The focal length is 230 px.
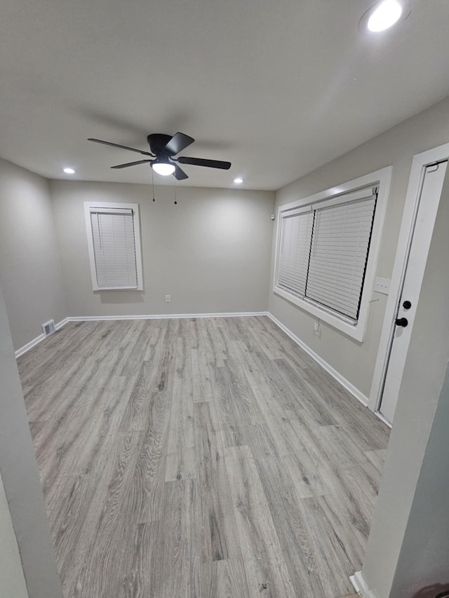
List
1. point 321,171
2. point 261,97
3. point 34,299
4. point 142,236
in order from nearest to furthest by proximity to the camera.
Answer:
1. point 261,97
2. point 321,171
3. point 34,299
4. point 142,236

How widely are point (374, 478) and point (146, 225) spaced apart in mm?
4263

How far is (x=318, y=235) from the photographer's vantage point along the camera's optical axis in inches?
116

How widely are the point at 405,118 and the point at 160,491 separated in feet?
9.99

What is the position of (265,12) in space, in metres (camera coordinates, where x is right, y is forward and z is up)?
(0.17, 0.97, 1.19)

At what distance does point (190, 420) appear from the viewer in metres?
1.97

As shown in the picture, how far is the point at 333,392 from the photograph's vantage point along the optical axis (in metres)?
2.36

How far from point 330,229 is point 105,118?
7.90 feet

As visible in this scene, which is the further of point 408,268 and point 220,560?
point 408,268

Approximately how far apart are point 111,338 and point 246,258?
273 centimetres

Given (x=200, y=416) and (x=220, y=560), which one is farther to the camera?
(x=200, y=416)

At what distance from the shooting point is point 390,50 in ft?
3.73

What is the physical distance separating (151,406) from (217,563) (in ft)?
4.06

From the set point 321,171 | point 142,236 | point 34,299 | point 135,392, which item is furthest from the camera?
point 142,236

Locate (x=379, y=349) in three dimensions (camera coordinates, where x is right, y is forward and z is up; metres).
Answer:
(1.36, 2.04, -0.44)

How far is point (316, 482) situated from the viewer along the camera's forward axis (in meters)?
1.47

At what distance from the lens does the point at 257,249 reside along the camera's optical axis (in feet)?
14.7

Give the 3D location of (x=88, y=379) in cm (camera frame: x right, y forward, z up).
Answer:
(-147, 251, -87)

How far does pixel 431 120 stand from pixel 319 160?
3.84 ft

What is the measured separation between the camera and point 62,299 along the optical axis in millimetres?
4121

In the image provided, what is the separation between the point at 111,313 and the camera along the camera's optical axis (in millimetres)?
4379

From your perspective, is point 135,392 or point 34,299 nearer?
point 135,392

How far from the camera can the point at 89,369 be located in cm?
271
